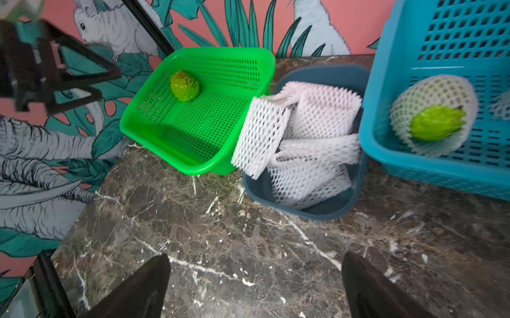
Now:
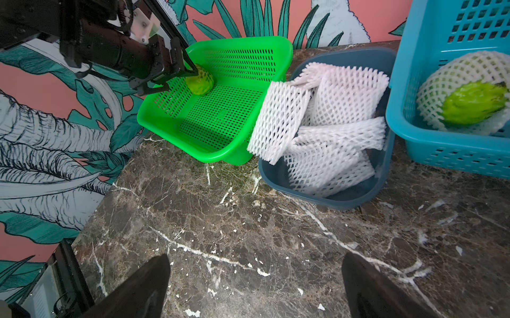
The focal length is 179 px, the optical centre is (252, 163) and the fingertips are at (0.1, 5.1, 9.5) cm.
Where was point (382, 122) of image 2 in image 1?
[356, 139]
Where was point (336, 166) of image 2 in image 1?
[315, 180]
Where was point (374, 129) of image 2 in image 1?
[349, 147]
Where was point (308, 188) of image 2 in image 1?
[290, 200]
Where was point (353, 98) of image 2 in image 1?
[330, 116]
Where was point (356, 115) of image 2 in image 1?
[334, 131]
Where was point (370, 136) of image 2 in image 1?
[346, 153]
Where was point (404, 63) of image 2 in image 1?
[376, 84]
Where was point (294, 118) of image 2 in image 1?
[275, 134]
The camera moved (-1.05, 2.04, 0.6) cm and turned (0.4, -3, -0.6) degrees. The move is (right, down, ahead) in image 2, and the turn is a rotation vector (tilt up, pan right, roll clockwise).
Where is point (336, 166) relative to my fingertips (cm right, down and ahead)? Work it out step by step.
In image 1: (315, 180)
Lens distortion: small
Without the rotation = (315, 180) rotated by (-0.4, 3, 0.6) degrees = (326, 182)
Parallax in y = 182 - 166 = 16 px
Pixels from centre = 182 - 163 = 19 px
Depth = (focal length * move down - pixels from centre * move ahead) / parallax = (179 * 2.04 - 19 * 0.6) / 16 = (365.16 - 11.4) / 16 = 353.76 / 16 = 22.1 cm
Right of the camera = (x - centre x) * depth / focal length = (336 - 252) * 22.1 / 179 = 10.4 cm
Down from the camera = (y - centre y) * depth / focal length = (166 - 163) * 22.1 / 179 = 0.4 cm
From the fingertips = (right, down, depth) - fingertips = (10.4, 0.4, 22.1) - (0.1, 5.1, 9.5) = (10.3, -4.7, 12.6) cm
Between the fingers? no
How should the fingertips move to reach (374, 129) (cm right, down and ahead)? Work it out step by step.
In image 1: (349, 147)
Lens distortion: small, but non-square pixels can throw off triangulation
Depth by eye ≈ 20.7 cm
Right of the camera ≈ 14.1 cm
Down from the camera ≈ -3.6 cm
From the fingertips = (right, down, depth) - fingertips = (14.1, -3.6, 20.7) - (0.1, 5.1, 9.5) = (14.0, -8.7, 11.2) cm
Between the fingers? no
